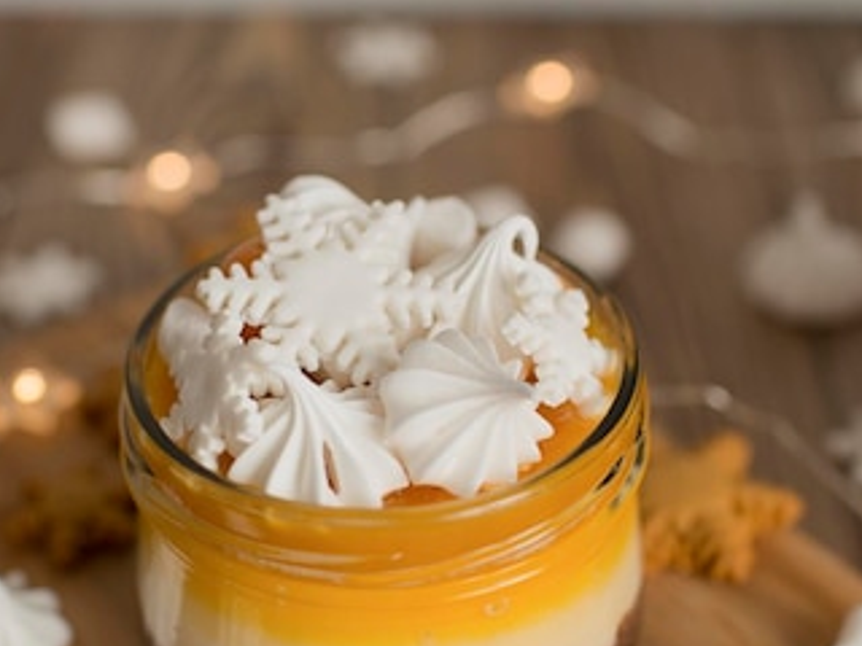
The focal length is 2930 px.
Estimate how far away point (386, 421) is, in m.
0.454
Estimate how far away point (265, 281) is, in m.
0.481
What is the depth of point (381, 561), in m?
0.450
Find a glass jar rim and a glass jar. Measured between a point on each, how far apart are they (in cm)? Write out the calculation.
Glass jar rim: at (389, 510), depth ~ 44.8 cm
Glass jar: at (391, 604), depth ~ 45.5 cm
Offset in the image plane ~ 1.5 cm
Depth offset = 45.5 - 44.8 = 0.7 cm
Total distance = sqrt(offset in the image plane**2 + depth offset**2) = sqrt(1.5**2 + 0.7**2) = 1.7 cm
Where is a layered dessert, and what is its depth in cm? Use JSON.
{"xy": [389, 496], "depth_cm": 45.4}
